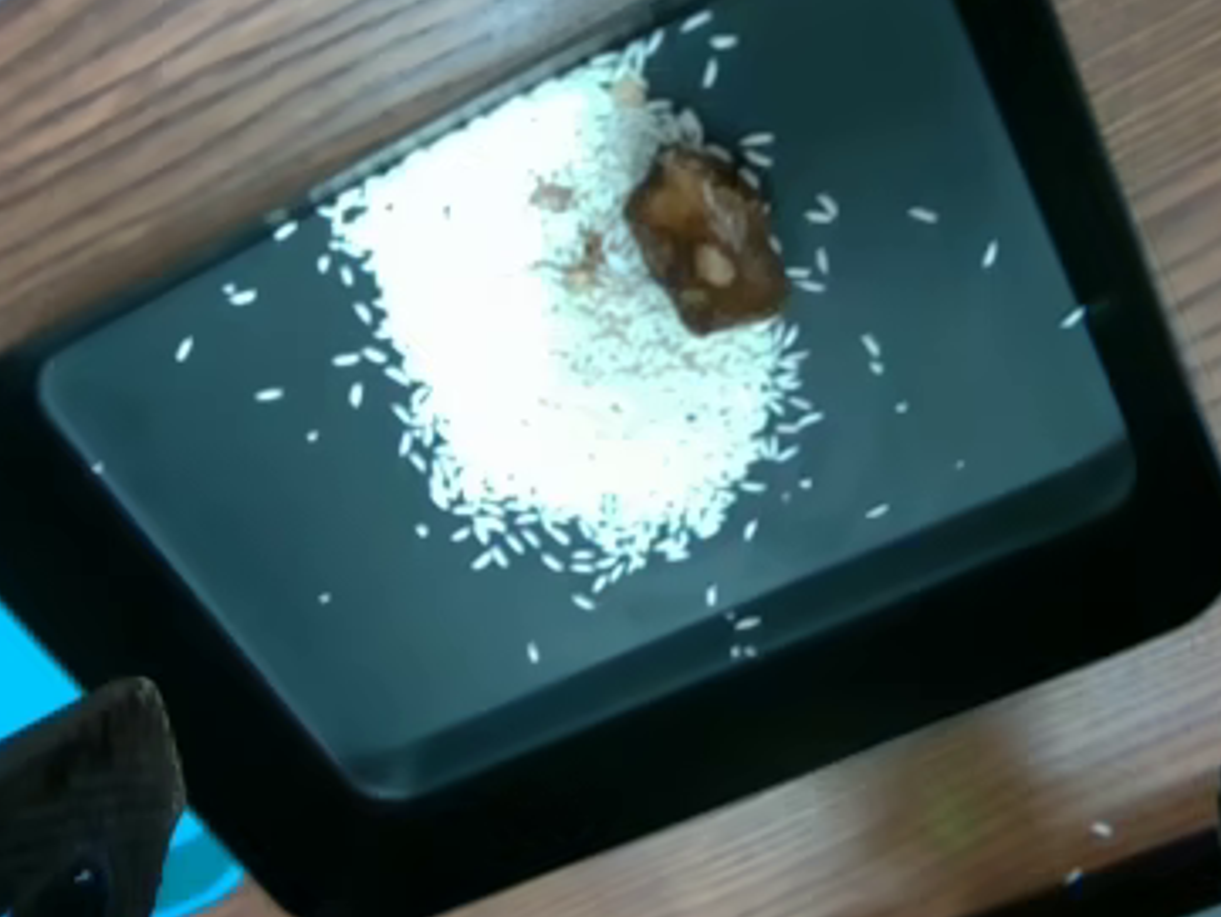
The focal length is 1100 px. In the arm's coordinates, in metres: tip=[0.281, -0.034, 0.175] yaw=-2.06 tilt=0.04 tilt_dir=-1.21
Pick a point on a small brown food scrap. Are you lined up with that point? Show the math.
Small brown food scrap: at (698, 214)
Spot straight below the gripper: (680, 217)
Gap right in the image ≈ 0.004 m
Gap up in the image ≈ 0.001 m
Image right, in the arm's axes = (cos(yaw), sin(yaw)) = (cos(-2.06), sin(-2.06)) = (-0.470, -0.883)
Image up, in the arm's axes = (-sin(yaw), cos(yaw)) = (0.883, -0.470)
Move = gap right * image right + gap up * image up = 0.004 * (-0.470, -0.883) + 0.001 * (0.883, -0.470) = (-0.001, -0.004) m
Goal = tip + move = (0.281, -0.034) + (-0.001, -0.004) = (0.280, -0.038) m
Length of the move = sqrt((-0.001)^2 + (-0.004)^2) = 0.004 m
Lined up (within 0.02 m)? 0.004 < 0.02, so yes
